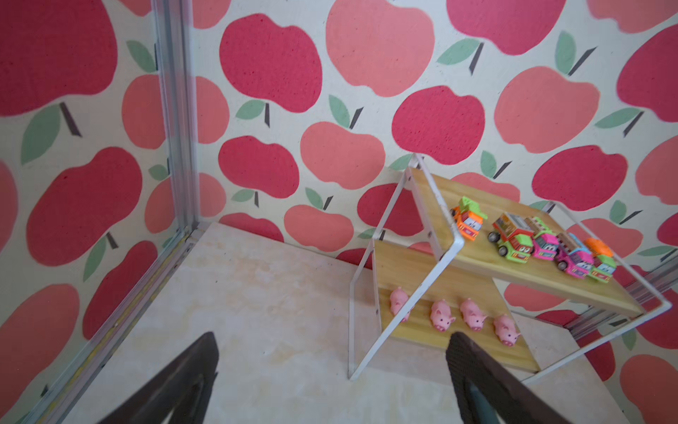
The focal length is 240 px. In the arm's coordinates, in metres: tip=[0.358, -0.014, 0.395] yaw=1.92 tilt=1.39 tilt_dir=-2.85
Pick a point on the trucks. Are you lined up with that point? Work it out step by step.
Trucks: pixel (513, 238)
Spot straight below the gripper: below the image
Offset right in the image: about 0.244 m
Offset up in the image: about 0.161 m
Image right, in the arm's axes = (cos(yaw), sin(yaw)) = (cos(1.92), sin(1.92)) = (-0.342, 0.940)
Image up, in the arm's axes = (-sin(yaw), cos(yaw)) = (-0.940, -0.342)
Move = offset right * image right + offset up * image up = 0.244 * (-0.342, 0.940) + 0.161 * (-0.940, -0.342) = (-0.235, 0.174) m
Target = tip + move = (0.358, -0.014) + (-0.235, 0.174) = (0.123, 0.160) m
Distance to move = sqrt((-0.235)^2 + 0.174^2) = 0.292 m
Lined up (within 0.02 m)? 0.292 >= 0.02, so no
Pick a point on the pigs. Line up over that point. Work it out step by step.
Pigs: pixel (441, 315)
Spot straight below the gripper: below the image
Offset right in the image: about 0.248 m
Offset up in the image: about 0.162 m
Image right, in the arm's axes = (cos(yaw), sin(yaw)) = (cos(1.92), sin(1.92)) = (-0.342, 0.940)
Image up, in the arm's axes = (-sin(yaw), cos(yaw)) = (-0.940, -0.342)
Move = offset right * image right + offset up * image up = 0.248 * (-0.342, 0.940) + 0.162 * (-0.940, -0.342) = (-0.237, 0.178) m
Target = tip + move = (0.358, -0.014) + (-0.237, 0.178) = (0.121, 0.164) m
Distance to move = sqrt((-0.237)^2 + 0.178^2) = 0.296 m
Lined up before the move (within 0.02 m)? 0.296 >= 0.02, so no
